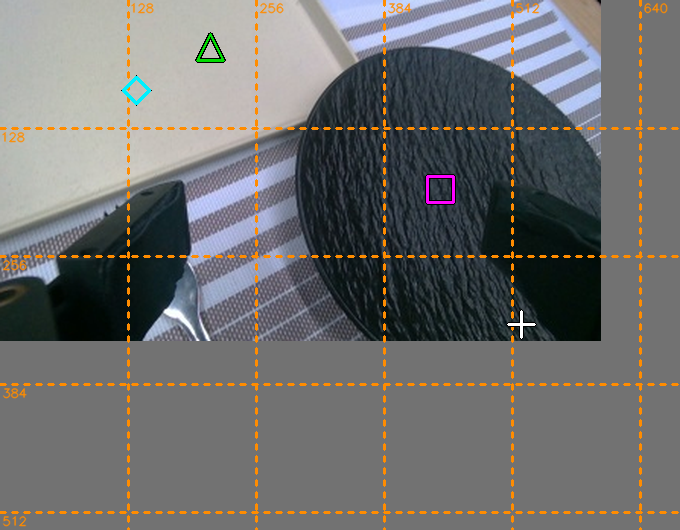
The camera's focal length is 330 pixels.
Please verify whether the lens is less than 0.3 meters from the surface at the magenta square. yes
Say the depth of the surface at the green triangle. 0.227 meters
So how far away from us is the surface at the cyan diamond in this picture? 0.205 meters
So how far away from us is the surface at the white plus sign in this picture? 0.179 meters
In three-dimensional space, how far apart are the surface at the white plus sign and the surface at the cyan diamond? 0.262 meters
